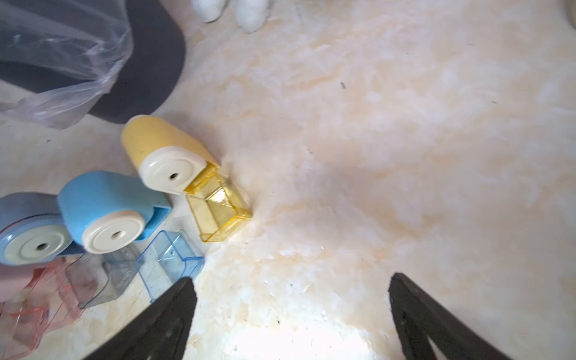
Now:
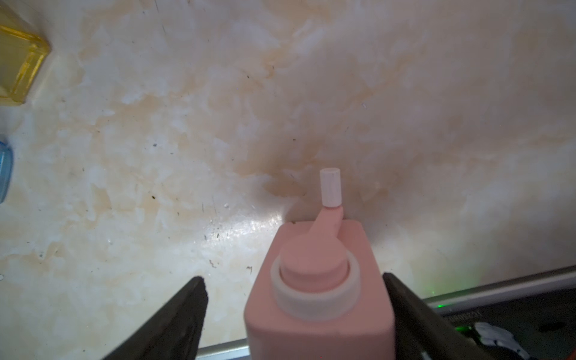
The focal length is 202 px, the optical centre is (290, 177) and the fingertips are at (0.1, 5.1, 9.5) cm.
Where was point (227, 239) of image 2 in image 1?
out of view
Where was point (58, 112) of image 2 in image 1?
[240, 249]
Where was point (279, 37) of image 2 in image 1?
[385, 241]
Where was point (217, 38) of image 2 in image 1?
[346, 233]
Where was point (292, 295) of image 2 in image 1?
out of view
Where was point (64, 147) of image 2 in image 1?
[234, 270]
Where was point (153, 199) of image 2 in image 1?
[277, 323]
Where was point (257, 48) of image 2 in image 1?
[369, 244]
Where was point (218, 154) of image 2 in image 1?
[333, 304]
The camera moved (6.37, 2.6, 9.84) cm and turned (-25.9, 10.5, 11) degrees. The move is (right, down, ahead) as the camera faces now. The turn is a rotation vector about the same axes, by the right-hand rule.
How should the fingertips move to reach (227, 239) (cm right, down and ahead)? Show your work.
In image 1: out of view, so can't triangulate
Depth by eye ≈ 15.3 cm
Right of the camera ≈ -4.7 cm
Down from the camera ≈ 4.4 cm
Offset = (right, down, depth) - fingertips = (-4.7, 4.4, 15.3) - (0.1, 5.1, 9.5) = (-4.8, -0.7, 5.8) cm
Is that point where the fingertips would close? no
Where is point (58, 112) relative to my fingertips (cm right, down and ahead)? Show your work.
In image 1: (240, 249)
Lens distortion: small
Without the rotation = (240, 249) rotated by (25.9, -10.5, -11) degrees = (209, 168)
Shift in x = 209 - 58 = 151 px
Pixels from centre = 209 - 290 = -81 px
Depth = (focal length · move right - pixels from centre · move ahead) / shift = (202 · 6.37 - (-81) · 9.84) / 151 = (1286.74 - (-797.04)) / 151 = 2083.78 / 151 = 13.8 cm
Right of the camera ≈ -15.9 cm
Down from the camera ≈ -4.1 cm
Offset = (right, down, depth) - fingertips = (-15.9, -4.1, 13.8) - (0.1, 5.1, 9.5) = (-16.0, -9.2, 4.3) cm
Is that point where the fingertips would close? no
